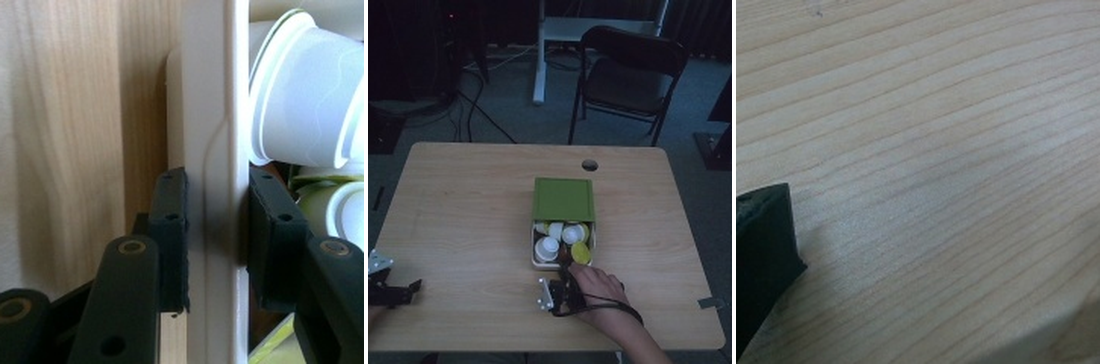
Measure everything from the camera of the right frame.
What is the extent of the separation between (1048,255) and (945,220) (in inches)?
1.19

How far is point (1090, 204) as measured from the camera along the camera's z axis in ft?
0.336

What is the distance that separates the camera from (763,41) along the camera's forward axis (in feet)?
0.441

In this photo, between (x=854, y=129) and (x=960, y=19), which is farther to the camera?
(x=960, y=19)

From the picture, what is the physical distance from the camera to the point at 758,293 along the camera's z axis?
71 millimetres

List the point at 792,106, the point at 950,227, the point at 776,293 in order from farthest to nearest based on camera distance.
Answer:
the point at 792,106, the point at 950,227, the point at 776,293

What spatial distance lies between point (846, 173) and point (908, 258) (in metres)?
0.033

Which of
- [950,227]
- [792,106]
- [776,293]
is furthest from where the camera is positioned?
[792,106]

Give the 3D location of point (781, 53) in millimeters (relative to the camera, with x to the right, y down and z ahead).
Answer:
(-50, -47, 132)

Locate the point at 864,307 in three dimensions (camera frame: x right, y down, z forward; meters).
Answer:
(-0.014, 0.033, 0.092)

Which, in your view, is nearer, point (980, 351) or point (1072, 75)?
point (980, 351)

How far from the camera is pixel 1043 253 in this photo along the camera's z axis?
97 mm

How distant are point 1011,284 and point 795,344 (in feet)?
0.188

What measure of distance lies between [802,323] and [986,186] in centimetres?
6.3

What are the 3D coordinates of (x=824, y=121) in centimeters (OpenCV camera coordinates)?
(-3.0, -2.0, 11.8)

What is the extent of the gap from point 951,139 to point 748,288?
0.071 metres

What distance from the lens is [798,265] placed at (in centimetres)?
9.4

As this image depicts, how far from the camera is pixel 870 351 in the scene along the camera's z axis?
0.088m

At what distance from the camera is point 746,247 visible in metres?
0.068

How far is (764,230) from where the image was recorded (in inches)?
2.88

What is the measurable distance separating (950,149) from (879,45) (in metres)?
0.051

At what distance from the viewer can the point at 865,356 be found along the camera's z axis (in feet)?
0.286

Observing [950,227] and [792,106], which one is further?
[792,106]
